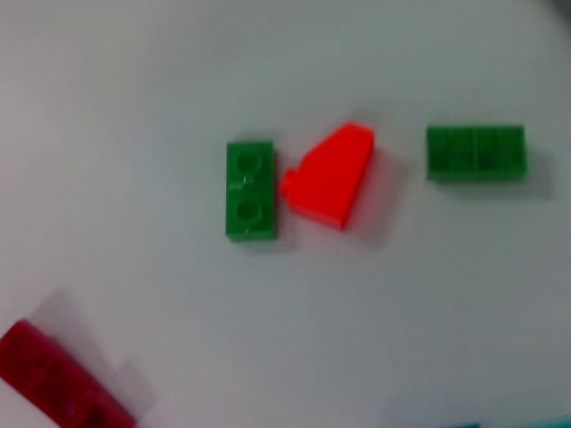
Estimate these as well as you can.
The physical width of one of the green blocks comes out to 0.016 m.
The physical width of the red block comes out to 0.022 m.
In the real world, the longest dimension of the red block is about 0.034 m.
